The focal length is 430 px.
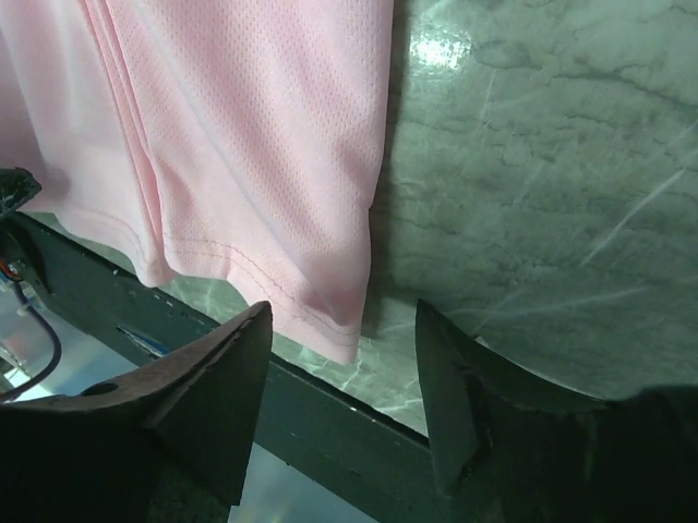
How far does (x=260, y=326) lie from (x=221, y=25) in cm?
8.6

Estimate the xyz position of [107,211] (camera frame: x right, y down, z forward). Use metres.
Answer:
(-0.131, -0.025, 0.224)

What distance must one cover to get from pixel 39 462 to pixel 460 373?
67 millimetres

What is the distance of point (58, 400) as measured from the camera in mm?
66

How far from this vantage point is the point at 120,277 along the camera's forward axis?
28.0 centimetres

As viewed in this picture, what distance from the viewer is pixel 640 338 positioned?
0.112 m

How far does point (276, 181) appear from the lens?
131 mm

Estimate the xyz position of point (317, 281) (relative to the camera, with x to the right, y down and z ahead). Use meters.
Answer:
(-0.013, 0.007, 0.142)

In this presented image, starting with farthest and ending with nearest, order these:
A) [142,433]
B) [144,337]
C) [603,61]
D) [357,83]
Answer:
1. [144,337]
2. [357,83]
3. [603,61]
4. [142,433]

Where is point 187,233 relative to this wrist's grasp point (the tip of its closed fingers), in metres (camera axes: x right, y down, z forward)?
(-0.065, -0.029, 0.029)

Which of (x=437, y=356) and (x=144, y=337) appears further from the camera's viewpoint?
(x=144, y=337)

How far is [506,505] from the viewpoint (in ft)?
0.214

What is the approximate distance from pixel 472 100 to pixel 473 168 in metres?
0.017

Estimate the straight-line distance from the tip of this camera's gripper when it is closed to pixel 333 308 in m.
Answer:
0.004

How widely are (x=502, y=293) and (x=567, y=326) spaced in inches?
0.79

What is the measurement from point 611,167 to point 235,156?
3.97 inches

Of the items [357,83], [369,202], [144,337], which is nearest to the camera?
[357,83]

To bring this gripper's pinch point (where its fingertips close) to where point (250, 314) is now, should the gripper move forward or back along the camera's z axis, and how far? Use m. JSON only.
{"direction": "back", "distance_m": 0.020}

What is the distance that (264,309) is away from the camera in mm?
138

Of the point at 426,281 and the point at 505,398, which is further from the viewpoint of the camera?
the point at 426,281

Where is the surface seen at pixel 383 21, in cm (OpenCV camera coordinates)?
(0.6, -5.5, 9.8)

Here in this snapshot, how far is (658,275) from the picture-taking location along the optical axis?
0.330 feet

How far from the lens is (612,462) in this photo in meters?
0.039

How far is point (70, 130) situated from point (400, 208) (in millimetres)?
172

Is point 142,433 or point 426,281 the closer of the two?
point 142,433

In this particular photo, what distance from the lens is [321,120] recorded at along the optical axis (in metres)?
0.113

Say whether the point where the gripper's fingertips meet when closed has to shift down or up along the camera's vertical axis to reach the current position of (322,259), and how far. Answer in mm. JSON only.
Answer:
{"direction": "up", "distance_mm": 18}
